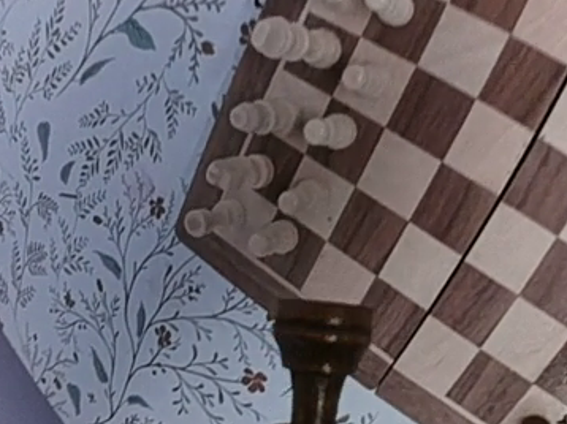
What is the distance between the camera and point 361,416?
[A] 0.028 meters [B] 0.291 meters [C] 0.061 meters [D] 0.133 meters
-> [B]
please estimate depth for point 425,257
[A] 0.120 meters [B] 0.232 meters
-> [B]
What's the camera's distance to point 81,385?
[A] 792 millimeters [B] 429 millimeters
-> [B]
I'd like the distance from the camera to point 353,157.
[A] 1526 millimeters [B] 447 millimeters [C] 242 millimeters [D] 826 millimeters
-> [C]
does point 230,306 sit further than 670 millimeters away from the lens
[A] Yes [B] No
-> [B]
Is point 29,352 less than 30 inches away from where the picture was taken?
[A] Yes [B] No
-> [A]
